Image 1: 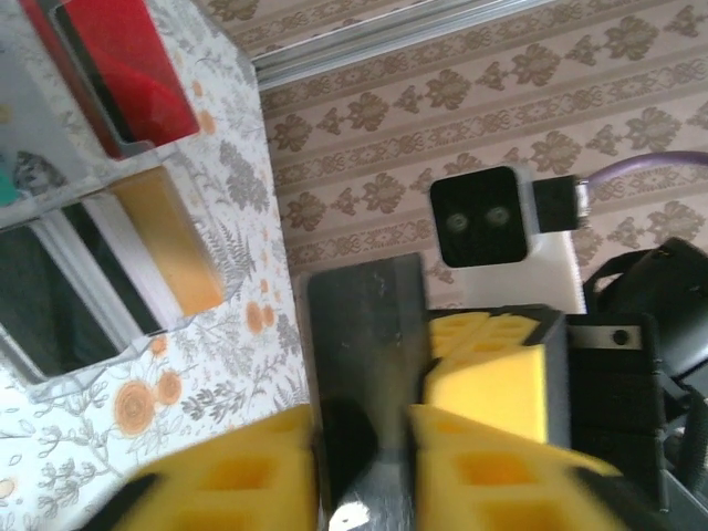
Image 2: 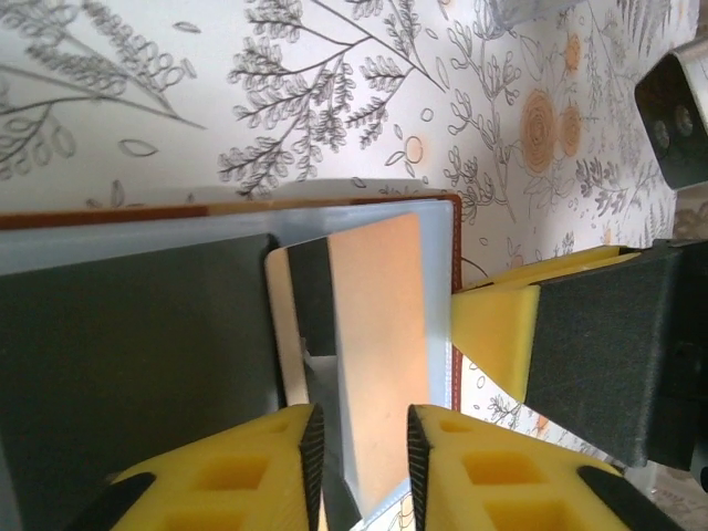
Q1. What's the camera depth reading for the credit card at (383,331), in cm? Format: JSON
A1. {"value_cm": 12.8}

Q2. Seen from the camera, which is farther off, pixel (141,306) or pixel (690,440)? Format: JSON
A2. {"value": "pixel (690,440)"}

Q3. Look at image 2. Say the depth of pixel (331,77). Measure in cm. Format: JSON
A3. {"value_cm": 11.6}

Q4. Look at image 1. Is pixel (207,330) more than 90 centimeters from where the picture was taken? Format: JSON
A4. {"value": false}

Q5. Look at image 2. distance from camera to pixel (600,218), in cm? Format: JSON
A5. {"value_cm": 28.6}

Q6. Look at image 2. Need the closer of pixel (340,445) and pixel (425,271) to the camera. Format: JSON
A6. {"value": "pixel (340,445)"}

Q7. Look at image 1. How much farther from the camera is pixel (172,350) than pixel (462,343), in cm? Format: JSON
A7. {"value_cm": 23.6}

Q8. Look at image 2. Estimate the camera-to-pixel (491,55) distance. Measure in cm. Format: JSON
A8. {"value_cm": 16.9}

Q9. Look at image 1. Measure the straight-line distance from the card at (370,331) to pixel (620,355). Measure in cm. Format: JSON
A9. {"value_cm": 12.3}

